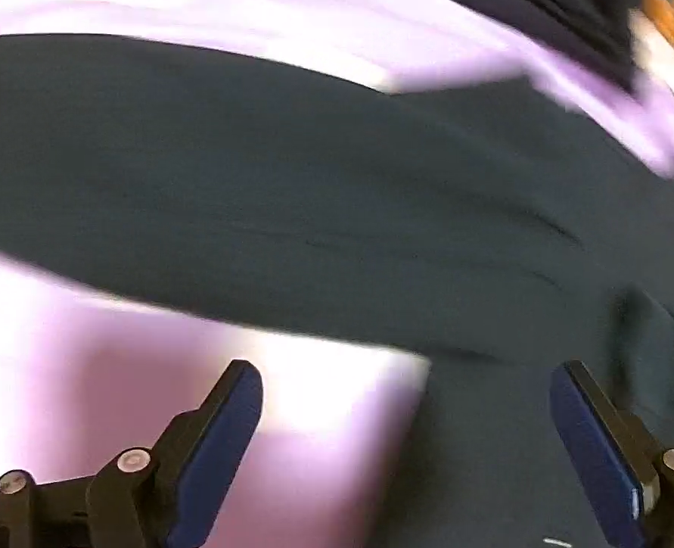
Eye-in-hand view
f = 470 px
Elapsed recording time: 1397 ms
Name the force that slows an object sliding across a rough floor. Friction
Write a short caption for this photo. A dark garment lies spread out on a pale, pinkish surface beneath a robot gripper.
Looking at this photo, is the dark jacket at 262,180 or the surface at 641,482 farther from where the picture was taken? dark jacket at 262,180
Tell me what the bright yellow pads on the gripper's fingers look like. The pads on the gripper's fingers are dark blue, not bright yellow.
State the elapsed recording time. 1397 ms
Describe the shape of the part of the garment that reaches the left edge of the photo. It is a long, broad band with gently curving edges, like a sleeve.
